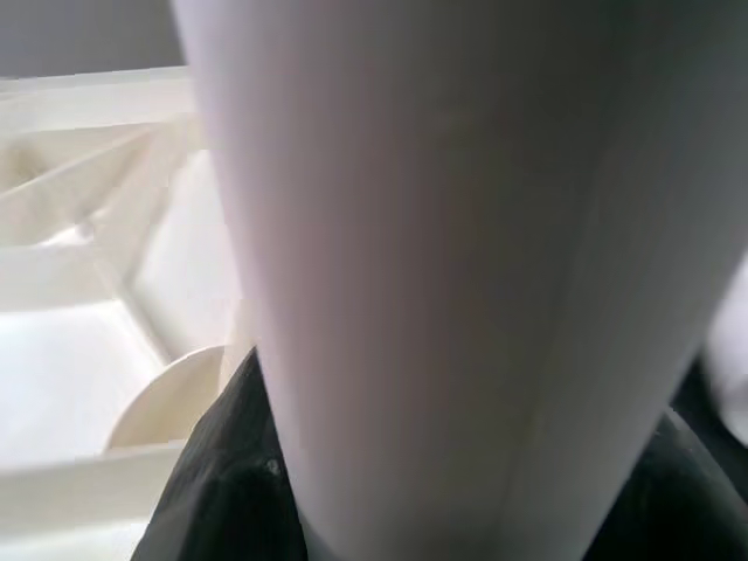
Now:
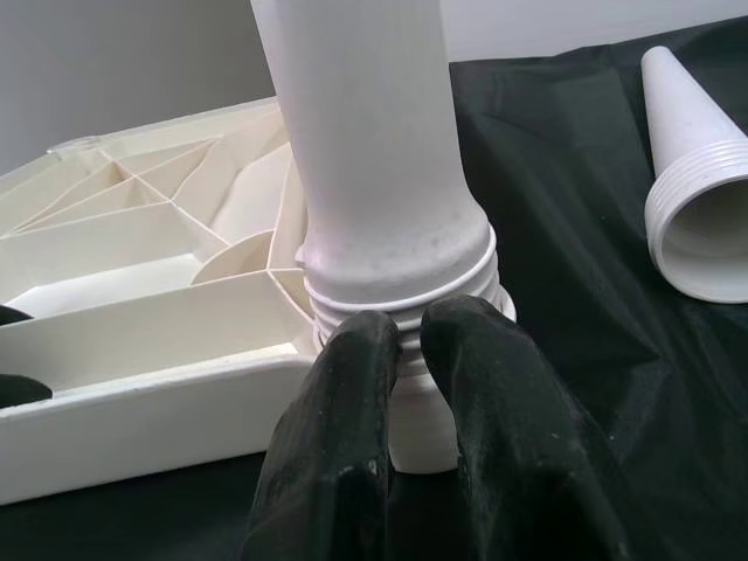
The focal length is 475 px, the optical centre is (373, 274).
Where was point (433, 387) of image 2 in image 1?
out of view
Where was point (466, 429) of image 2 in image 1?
on the gripper
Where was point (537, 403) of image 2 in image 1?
on the gripper
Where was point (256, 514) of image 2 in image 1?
on the gripper
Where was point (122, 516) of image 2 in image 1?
out of view
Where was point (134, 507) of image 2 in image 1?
out of view
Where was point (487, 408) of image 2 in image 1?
on the gripper
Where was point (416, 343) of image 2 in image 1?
out of view
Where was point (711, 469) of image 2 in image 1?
out of view
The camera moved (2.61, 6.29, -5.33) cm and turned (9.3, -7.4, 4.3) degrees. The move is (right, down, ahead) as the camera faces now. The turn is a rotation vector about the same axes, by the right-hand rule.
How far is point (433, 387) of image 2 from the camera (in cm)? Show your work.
In image 1: out of view, so can't triangulate
Depth by eye ≈ 10.5 cm
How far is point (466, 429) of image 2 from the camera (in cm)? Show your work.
In image 1: it moves with the camera, so can't triangulate
Depth by eye ≈ 7.2 cm
